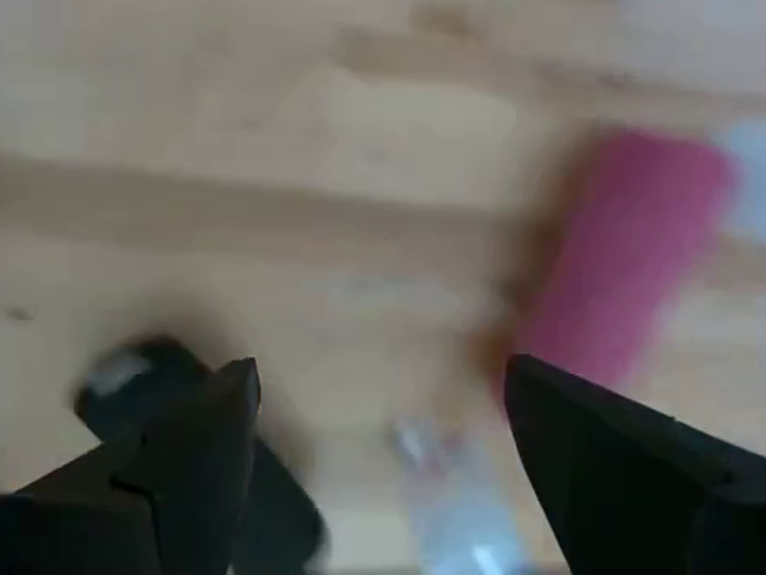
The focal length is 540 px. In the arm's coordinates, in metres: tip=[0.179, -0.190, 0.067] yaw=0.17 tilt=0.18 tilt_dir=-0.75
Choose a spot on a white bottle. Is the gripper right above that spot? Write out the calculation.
White bottle: at (456, 495)
Where the gripper would land: (336, 217)
Offset right in the image ≈ 0.058 m
Offset up in the image ≈ -0.144 m
Image right, in the arm's axes = (cos(yaw), sin(yaw)) = (cos(0.17), sin(0.17)) = (0.986, 0.169)
Image up, in the arm's axes = (-sin(yaw), cos(yaw)) = (-0.169, 0.986)
Move = offset right × image right + offset up × image up = 0.058 × (0.986, 0.169) + (-0.144) × (-0.169, 0.986) = (0.082, -0.132) m
Goal = tip + move = (0.179, -0.190) + (0.082, -0.132) = (0.261, -0.322) m
Distance to move = √(0.082² + (-0.132)²) = 0.155 m
Lined up (within 0.02 m)? 0.155 ≥ 0.02, so no
